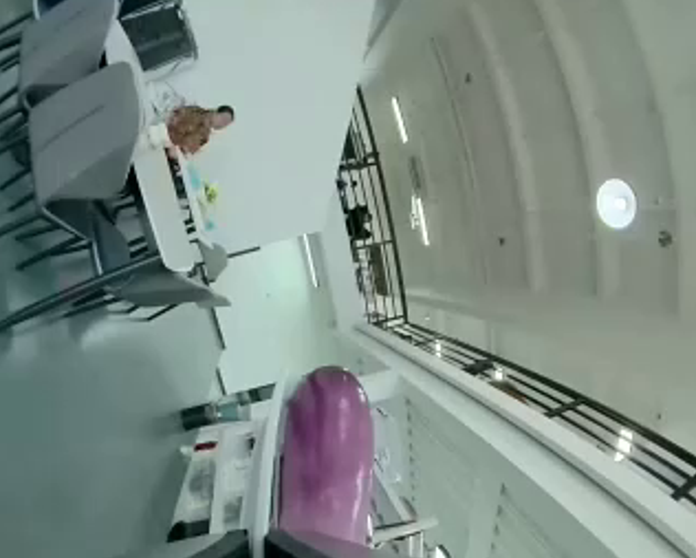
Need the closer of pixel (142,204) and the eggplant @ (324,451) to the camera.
The eggplant @ (324,451) sits closer.
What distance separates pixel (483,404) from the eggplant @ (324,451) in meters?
The distance is about 3.23 meters.
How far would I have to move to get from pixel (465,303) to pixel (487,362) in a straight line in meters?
Close to 3.12 meters.
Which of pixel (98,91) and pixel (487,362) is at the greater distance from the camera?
The more distant is pixel (487,362).
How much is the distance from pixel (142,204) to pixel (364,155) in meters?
Around 6.11 meters, point to point.
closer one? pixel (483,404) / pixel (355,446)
Closer: pixel (355,446)
